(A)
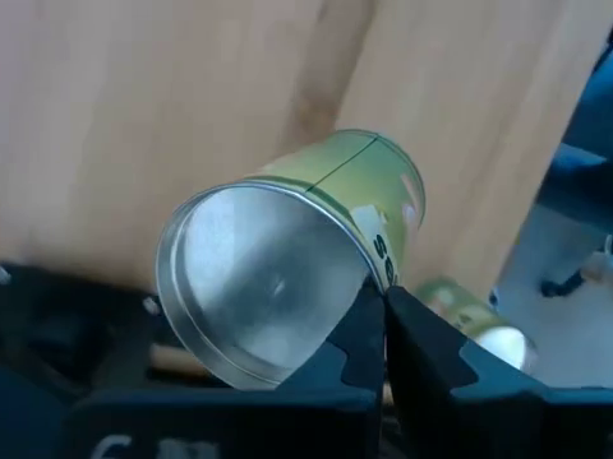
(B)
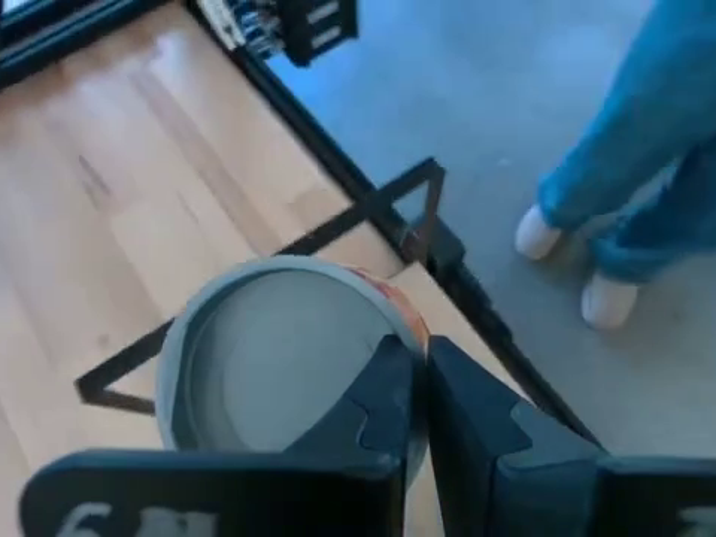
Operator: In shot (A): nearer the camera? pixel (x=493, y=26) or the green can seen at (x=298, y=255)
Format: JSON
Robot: {"estimate": "green can seen at (x=298, y=255)"}
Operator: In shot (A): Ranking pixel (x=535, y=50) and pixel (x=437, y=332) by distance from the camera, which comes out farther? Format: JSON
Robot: {"estimate": "pixel (x=535, y=50)"}
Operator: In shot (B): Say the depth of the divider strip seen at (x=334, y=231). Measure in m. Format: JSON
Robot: {"estimate_m": 0.232}
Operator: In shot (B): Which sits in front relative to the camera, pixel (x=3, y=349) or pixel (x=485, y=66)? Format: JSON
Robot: {"estimate": "pixel (x=3, y=349)"}
